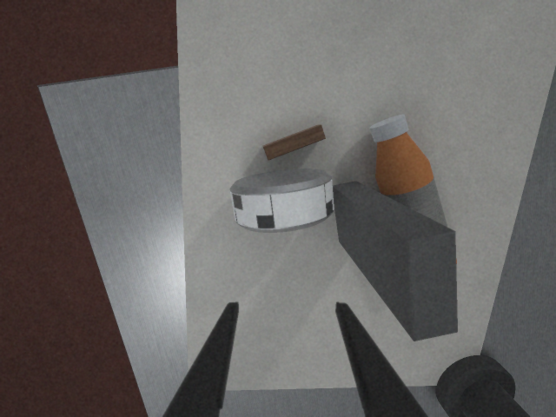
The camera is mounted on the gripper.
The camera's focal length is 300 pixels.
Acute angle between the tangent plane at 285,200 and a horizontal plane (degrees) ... 2
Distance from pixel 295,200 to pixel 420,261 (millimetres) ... 91
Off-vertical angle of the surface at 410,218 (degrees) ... 0
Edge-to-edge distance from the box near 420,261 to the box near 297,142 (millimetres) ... 48
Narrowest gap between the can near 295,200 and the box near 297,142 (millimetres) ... 12
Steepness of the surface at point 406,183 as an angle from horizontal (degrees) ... 22
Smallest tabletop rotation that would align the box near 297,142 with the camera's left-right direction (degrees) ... 20
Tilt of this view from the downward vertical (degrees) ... 15
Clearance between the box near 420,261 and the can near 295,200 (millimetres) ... 10
